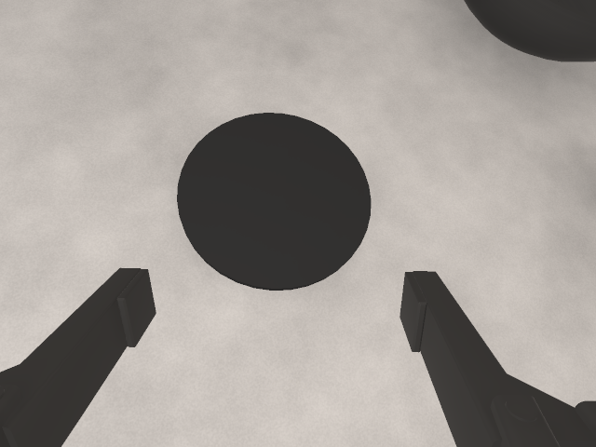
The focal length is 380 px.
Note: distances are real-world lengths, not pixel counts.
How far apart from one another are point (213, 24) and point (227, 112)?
59 millimetres

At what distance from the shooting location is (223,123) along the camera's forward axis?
0.612 ft

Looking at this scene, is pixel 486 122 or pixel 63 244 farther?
pixel 486 122

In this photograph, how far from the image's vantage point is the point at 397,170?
0.191m

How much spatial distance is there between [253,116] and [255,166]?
0.091 feet

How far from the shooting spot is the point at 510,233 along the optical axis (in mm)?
187

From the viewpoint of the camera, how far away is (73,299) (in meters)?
0.147

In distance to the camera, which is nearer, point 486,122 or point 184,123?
point 184,123

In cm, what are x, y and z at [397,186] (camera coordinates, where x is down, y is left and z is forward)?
(-1.8, -4.9, 18.7)

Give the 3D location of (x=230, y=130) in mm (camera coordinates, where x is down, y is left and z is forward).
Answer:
(-44, 32, 181)

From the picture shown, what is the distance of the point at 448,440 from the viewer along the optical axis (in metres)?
0.148

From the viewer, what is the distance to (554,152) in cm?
21.0

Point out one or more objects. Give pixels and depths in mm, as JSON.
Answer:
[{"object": "coaster", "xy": [274, 201], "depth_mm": 170}]

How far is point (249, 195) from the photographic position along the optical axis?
6.69 inches

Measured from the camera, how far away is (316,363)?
151mm

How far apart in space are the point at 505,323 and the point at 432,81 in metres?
0.136

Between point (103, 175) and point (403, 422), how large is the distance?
16.3 cm

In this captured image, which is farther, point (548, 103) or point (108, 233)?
point (548, 103)
